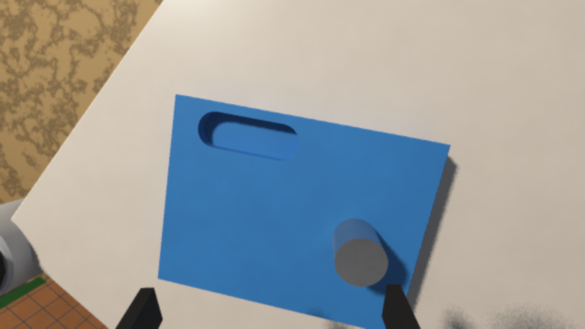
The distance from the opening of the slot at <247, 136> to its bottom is 11 millimetres.
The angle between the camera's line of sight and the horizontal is 78 deg.
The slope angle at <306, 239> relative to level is 0 deg.
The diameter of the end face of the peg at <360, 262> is 35 millimetres.
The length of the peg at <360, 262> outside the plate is 36 millimetres.
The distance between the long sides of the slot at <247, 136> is 28 millimetres.
